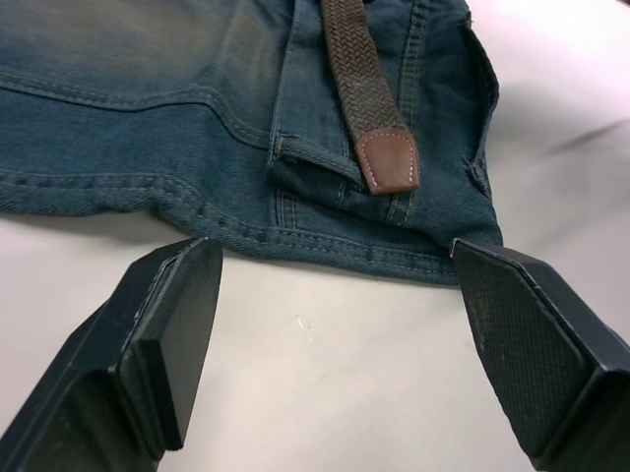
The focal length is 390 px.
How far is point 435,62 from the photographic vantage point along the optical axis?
23.8 cm

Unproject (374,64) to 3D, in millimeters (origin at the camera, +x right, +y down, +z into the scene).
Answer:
(35, -98, 221)

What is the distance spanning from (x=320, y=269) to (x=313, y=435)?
0.073m

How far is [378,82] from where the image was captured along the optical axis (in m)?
0.215

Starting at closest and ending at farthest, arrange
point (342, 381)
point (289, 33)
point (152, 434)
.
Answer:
point (152, 434) < point (342, 381) < point (289, 33)

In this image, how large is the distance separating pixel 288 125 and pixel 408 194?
6.6 cm

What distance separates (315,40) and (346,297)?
157 mm

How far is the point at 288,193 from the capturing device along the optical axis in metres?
0.178

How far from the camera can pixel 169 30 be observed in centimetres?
21.8

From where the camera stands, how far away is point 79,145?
16.5 cm

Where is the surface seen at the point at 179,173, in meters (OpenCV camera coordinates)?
(-0.054, -0.025, 0.157)

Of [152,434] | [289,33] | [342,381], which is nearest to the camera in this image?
[152,434]

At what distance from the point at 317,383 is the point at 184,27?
208 mm

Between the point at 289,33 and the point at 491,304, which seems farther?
the point at 289,33

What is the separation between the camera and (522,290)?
0.224ft

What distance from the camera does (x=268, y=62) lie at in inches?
8.97

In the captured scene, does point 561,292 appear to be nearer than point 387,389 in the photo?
Yes

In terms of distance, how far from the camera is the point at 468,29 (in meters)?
0.237

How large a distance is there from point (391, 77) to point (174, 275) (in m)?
0.205

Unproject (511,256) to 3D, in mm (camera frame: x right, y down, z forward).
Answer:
(40, 4, 77)

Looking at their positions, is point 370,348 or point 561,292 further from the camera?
point 370,348

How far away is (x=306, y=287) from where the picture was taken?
17.9 cm

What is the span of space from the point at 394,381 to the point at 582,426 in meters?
0.105
